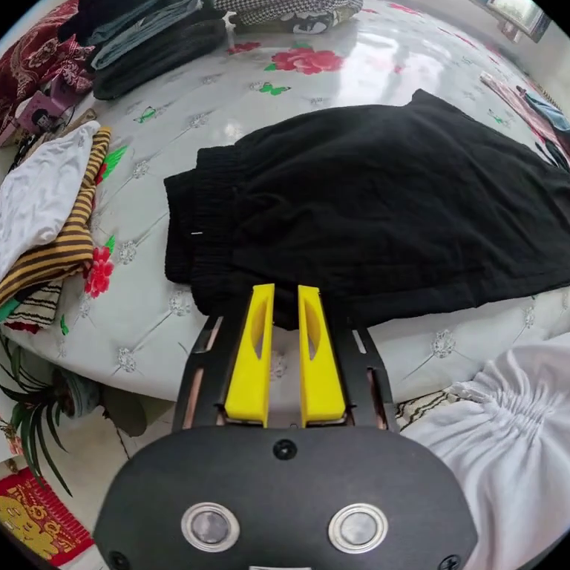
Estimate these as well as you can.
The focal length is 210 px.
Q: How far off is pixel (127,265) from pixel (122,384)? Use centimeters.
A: Pixel (127,265) lies at a distance from pixel (122,384) of about 17.0 centimeters.
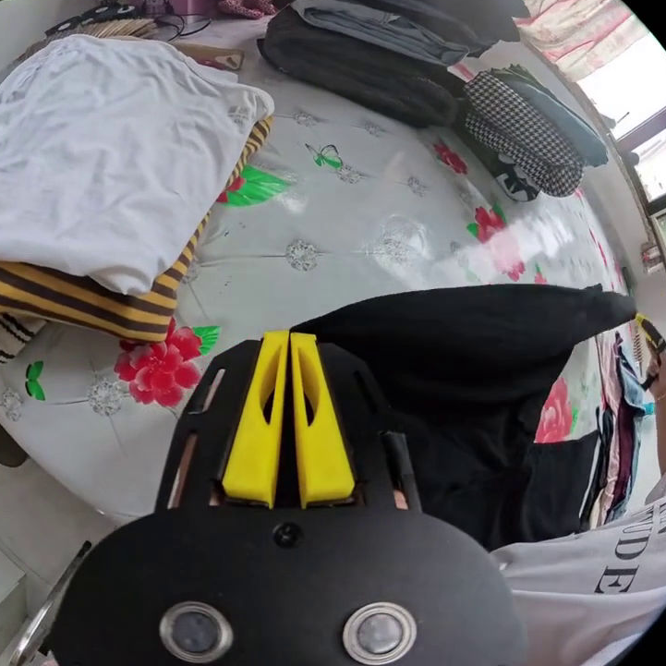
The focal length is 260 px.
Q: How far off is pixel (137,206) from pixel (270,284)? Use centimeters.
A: Pixel (137,206) lies at a distance from pixel (270,284) of about 14.0 centimeters.
